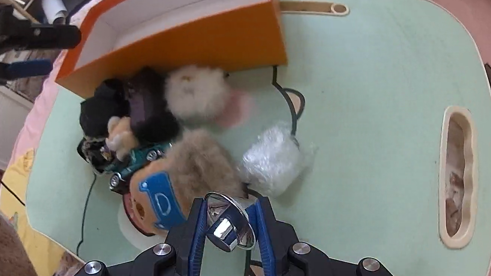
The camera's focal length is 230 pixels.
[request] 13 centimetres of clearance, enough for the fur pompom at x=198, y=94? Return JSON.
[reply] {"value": true}
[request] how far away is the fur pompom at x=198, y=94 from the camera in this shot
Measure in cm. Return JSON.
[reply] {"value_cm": 17.9}
